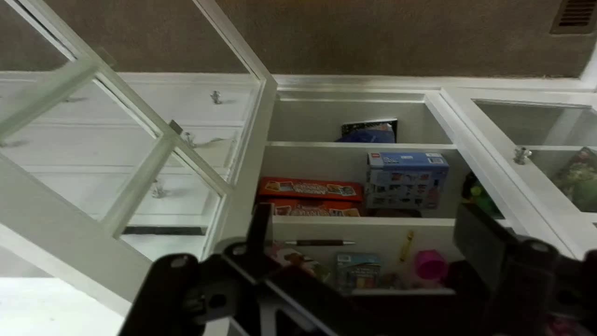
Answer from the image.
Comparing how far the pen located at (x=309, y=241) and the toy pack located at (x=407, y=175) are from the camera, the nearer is the pen.
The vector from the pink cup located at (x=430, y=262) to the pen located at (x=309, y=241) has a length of 23.7 centimeters.
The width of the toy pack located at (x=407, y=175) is 19.9 centimeters.
